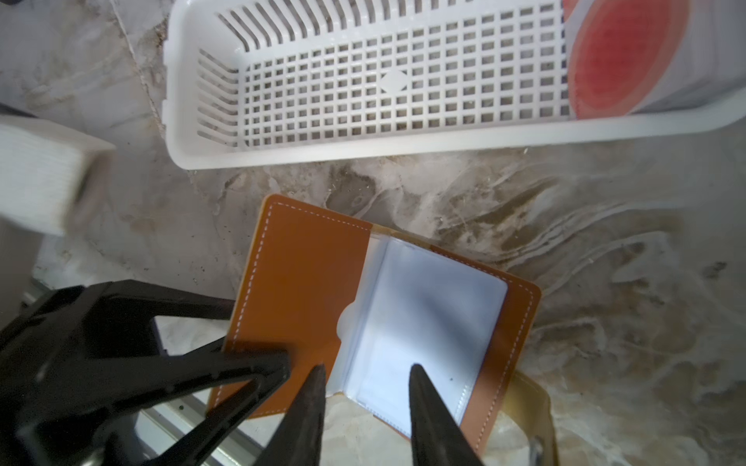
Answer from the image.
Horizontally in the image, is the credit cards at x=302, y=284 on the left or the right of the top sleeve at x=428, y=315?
left
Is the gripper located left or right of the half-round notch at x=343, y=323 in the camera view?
right
